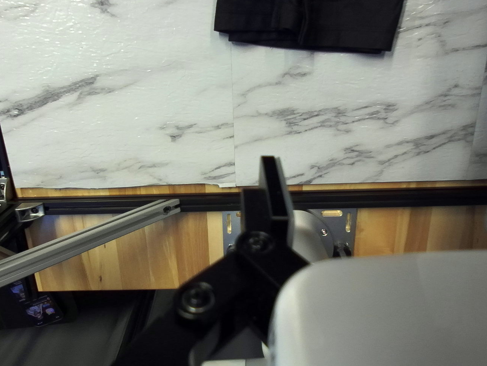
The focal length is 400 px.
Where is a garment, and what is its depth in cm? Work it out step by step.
Location: (320, 4)
Edge pixels: (216, 6), (402, 6)
Size in the image = 402 - 216 = 186 px
Actual size ≈ 20.8 cm
Depth = focal length * actual size / size in the image = 400 * 20.8 / 186 = 44.7 cm
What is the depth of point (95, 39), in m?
0.48
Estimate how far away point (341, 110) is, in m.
0.50
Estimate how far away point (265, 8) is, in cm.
45.3
